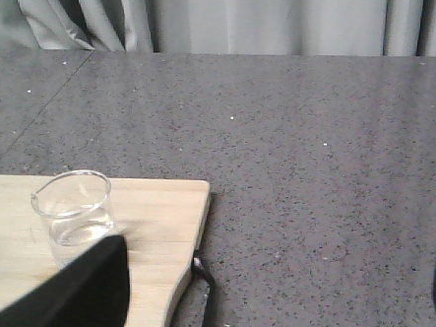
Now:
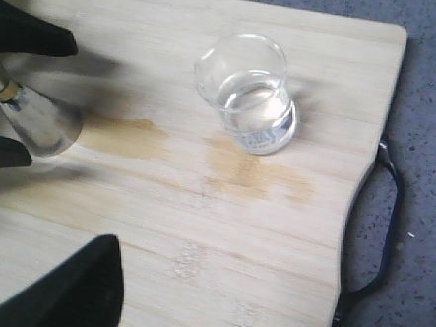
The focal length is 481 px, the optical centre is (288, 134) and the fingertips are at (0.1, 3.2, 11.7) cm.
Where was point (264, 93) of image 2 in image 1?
[93, 227]
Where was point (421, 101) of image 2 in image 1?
[226, 231]
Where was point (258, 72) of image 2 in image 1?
[88, 206]
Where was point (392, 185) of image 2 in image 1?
[207, 290]
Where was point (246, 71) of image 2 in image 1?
[77, 206]
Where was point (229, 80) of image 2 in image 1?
[62, 213]
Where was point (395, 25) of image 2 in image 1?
[200, 180]
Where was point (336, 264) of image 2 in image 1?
out of view
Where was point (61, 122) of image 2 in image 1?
out of view
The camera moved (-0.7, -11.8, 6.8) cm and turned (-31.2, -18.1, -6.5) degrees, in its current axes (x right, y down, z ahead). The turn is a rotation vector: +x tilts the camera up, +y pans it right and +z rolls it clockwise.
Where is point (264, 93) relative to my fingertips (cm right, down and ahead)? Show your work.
In image 1: (93, 227)
Lens distortion: small
Without the rotation = (93, 227) rotated by (31.2, 18.1, 6.5) degrees = (258, -57)
Shift in y = -57 - 93 = -150 px
Pixels from centre = -57 - 134 = -191 px
Depth = (focal length * move down - pixels from centre * move ahead) / shift = (481 * (-11.8) - (-191) * 6.8) / (-150) = (-5675.8 - (-1298.8)) / (-150) = -4377 / (-150) = 29.2 cm
Right of the camera = (x - centre x) * depth / focal length = (264 - 288) * 29.2 / 481 = -1.5 cm
Down from the camera = (y - centre y) * depth / focal length = (93 - 134) * 29.2 / 481 = -2.5 cm
From the fingertips = (right, down, depth) - fingertips = (-1.5, -2.5, 29.2) - (0.1, 3.2, 11.7) = (-1.6, -5.7, 17.5) cm
Between the fingers? no
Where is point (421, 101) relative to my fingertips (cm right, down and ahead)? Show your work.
In image 1: (226, 231)
Lens distortion: small
Without the rotation = (226, 231) rotated by (31.2, 18.1, 6.5) degrees = (388, -40)
Shift in y = -40 - 101 = -141 px
Pixels from centre = -40 - 134 = -174 px
Depth = (focal length * move down - pixels from centre * move ahead) / shift = (481 * (-11.8) - (-174) * 6.8) / (-141) = (-5675.8 - (-1183.2)) / (-141) = -4492.6 / (-141) = 31.9 cm
Right of the camera = (x - centre x) * depth / focal length = (421 - 288) * 31.9 / 481 = 8.8 cm
Down from the camera = (y - centre y) * depth / focal length = (101 - 134) * 31.9 / 481 = -2.2 cm
From the fingertips = (right, down, depth) - fingertips = (8.8, -2.2, 31.9) - (0.1, 3.2, 11.7) = (8.7, -5.4, 20.2) cm
Between the fingers? no
